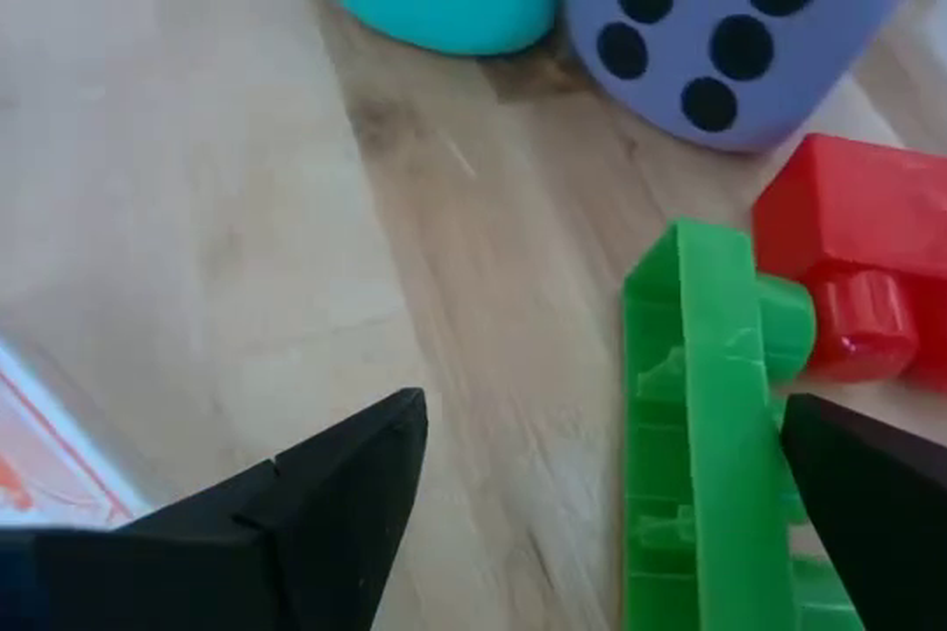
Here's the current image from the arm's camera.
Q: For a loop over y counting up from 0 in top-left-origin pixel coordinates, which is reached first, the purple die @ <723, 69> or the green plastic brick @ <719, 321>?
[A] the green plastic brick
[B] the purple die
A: [B] the purple die
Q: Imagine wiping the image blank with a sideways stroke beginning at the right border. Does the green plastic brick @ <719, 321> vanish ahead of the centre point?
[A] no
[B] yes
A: [B] yes
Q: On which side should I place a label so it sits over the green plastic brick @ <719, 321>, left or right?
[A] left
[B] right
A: [B] right
